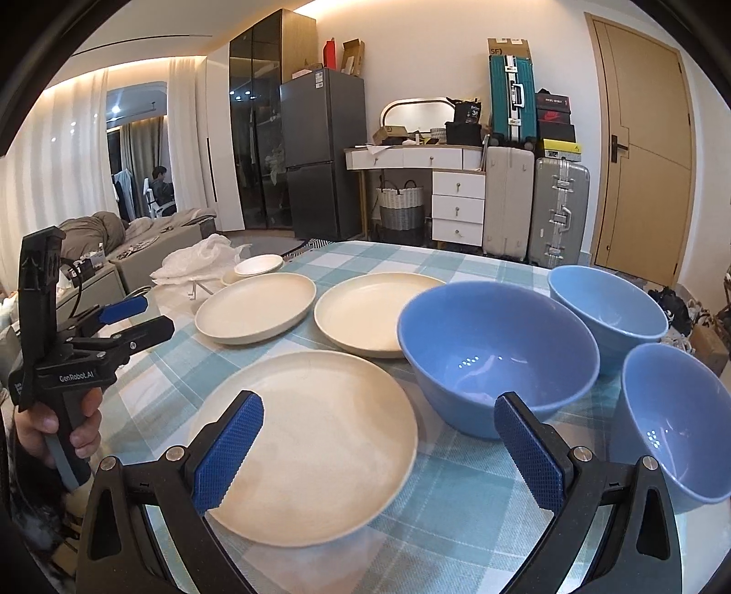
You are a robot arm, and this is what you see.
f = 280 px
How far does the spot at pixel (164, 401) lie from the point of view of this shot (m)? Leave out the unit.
0.289
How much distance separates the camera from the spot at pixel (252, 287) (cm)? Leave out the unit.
51.9
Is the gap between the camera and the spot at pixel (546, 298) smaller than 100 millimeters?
No
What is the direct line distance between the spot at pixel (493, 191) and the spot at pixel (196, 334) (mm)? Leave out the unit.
1901
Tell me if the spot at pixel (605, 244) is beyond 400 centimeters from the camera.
No
